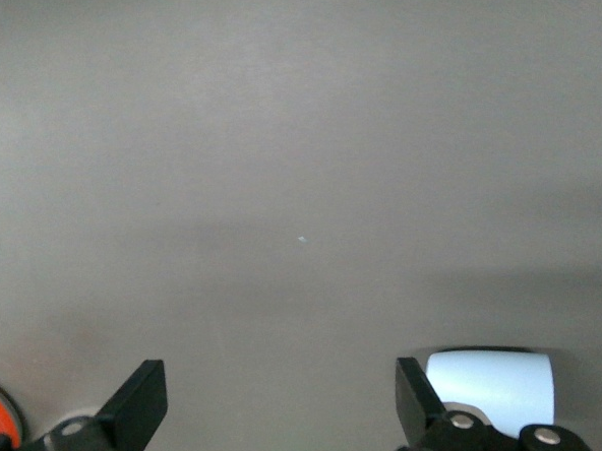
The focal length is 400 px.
**Can you tell how much farther the camera is from pixel (x=5, y=143) than from the cup located at (x=492, y=386) in centimeters? Format: JSON**
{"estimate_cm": 19.1}

**Which one's further back, pixel (x=170, y=200) or pixel (x=424, y=181)? Format: JSON**
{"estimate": "pixel (x=170, y=200)"}

**Q: distance between the cup located at (x=492, y=386) and pixel (x=345, y=288) in centimeters? Format: JSON**
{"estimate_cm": 17.2}

**Which object lies further away from the lens, pixel (x=67, y=73) or pixel (x=386, y=90)? Format: JSON**
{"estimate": "pixel (x=67, y=73)"}

**Could you tell me how far apart pixel (x=153, y=107) and pixel (x=5, y=143) really are in centimeters? Format: JSON**
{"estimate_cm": 25.8}

**the depth at pixel (x=153, y=107) in centimeters? Format: JSON**
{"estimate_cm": 46.1}

**what depth is pixel (x=345, y=288) at
In centimeters, please. Format: JSON**
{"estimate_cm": 43.9}

